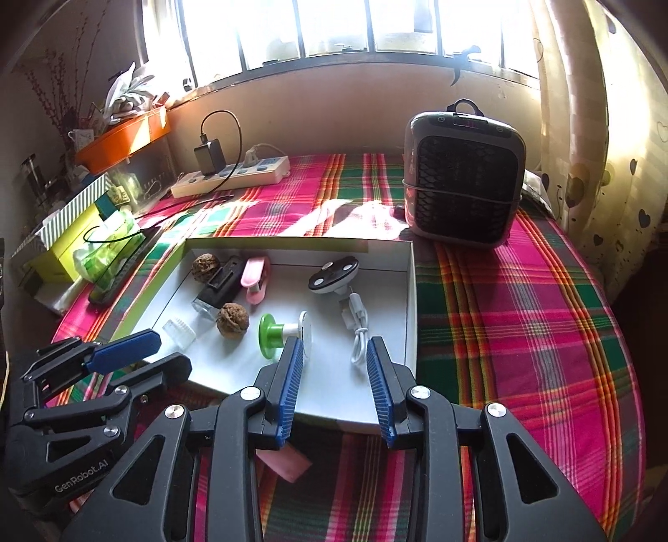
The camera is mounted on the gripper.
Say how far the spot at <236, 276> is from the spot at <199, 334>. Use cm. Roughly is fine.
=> 6cm
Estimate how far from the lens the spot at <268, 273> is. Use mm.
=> 238mm
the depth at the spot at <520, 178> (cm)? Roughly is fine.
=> 17cm
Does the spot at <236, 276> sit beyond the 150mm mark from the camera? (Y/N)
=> Y
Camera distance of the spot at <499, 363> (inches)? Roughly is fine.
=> 6in
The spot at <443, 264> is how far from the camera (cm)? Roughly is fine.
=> 23cm
